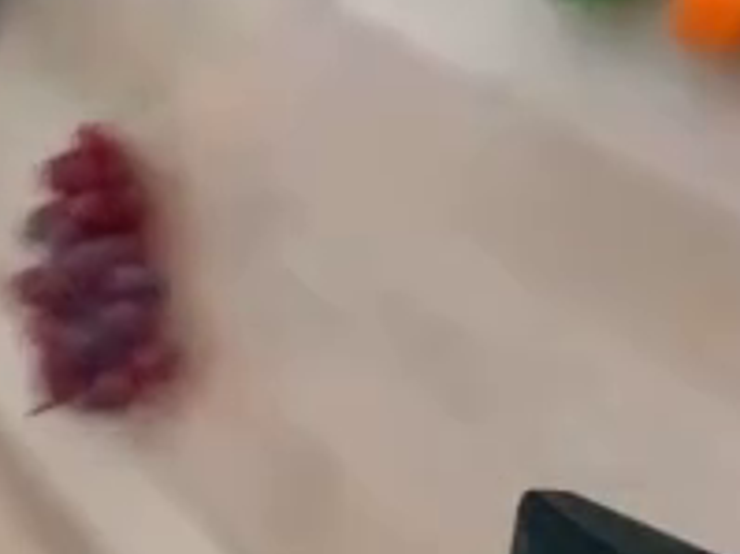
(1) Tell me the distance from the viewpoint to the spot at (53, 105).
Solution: 58.0 centimetres
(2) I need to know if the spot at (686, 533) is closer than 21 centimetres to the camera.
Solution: Nope
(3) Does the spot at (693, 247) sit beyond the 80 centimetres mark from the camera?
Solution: Nope
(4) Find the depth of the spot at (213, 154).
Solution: 52.0 centimetres
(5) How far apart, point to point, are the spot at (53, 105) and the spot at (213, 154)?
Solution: 11.0 centimetres
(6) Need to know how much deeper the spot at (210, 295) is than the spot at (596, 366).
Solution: 8.4 centimetres
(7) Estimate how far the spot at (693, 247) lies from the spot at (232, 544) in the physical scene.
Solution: 19.0 centimetres
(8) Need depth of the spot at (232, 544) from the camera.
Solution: 45.5 centimetres
